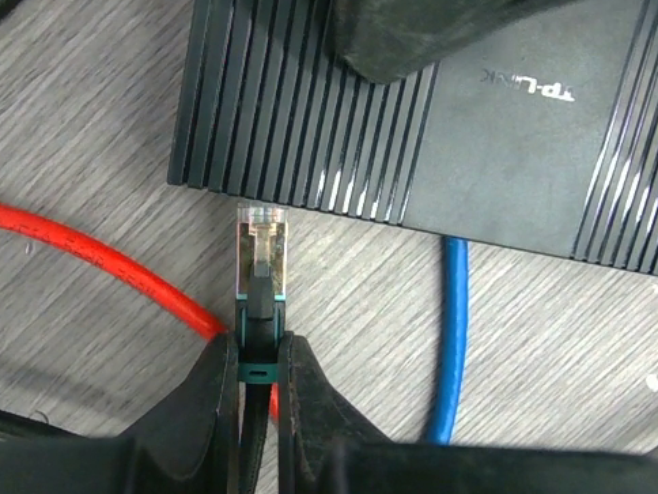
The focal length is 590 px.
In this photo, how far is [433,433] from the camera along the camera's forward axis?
0.170 metres

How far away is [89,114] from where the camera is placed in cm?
13.8

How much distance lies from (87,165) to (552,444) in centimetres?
15.8

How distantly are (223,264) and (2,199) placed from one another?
2.25 inches

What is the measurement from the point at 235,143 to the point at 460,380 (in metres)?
0.094

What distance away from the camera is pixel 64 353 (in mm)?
146

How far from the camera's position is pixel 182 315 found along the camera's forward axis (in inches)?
5.72

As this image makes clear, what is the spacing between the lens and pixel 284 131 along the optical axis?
0.122 metres

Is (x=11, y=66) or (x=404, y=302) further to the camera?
(x=404, y=302)

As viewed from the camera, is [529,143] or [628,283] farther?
[628,283]

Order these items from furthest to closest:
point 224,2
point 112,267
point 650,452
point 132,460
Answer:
point 650,452 > point 112,267 > point 224,2 > point 132,460

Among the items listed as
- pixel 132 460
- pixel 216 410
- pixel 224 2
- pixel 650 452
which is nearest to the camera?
pixel 132 460

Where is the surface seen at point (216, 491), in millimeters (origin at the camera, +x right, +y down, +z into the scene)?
(-15, 32, 74)

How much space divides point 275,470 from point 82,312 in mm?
71

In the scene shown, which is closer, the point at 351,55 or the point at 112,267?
the point at 351,55

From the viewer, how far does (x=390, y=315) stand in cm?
16.5

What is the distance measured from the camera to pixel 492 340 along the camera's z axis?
0.174m

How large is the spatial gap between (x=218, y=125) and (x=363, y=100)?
0.030 metres

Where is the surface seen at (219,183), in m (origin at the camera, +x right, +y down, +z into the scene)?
(-0.023, -0.013, 0.121)

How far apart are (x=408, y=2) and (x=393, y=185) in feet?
0.134

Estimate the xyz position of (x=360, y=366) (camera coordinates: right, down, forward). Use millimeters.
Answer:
(9, 34, 166)

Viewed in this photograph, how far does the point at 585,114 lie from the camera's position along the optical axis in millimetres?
130

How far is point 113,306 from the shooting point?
147 millimetres
